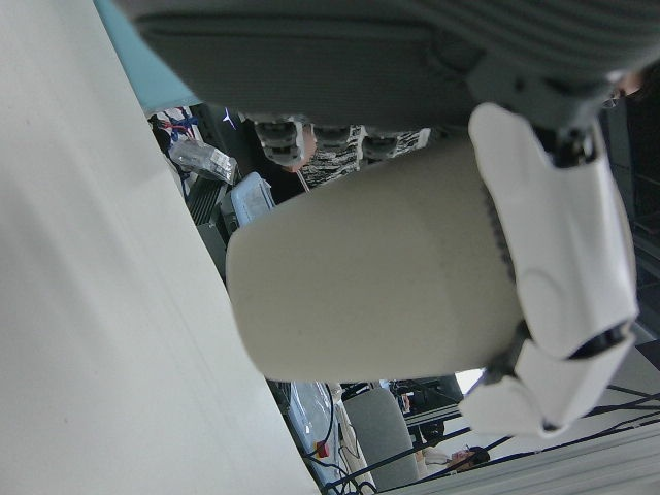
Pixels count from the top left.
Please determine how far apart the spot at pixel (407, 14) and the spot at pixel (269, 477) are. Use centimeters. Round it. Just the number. 49
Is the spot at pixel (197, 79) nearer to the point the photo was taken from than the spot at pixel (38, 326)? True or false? true
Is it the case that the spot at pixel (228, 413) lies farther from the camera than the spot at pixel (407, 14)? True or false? true
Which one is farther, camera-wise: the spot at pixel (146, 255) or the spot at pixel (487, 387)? spot at pixel (146, 255)
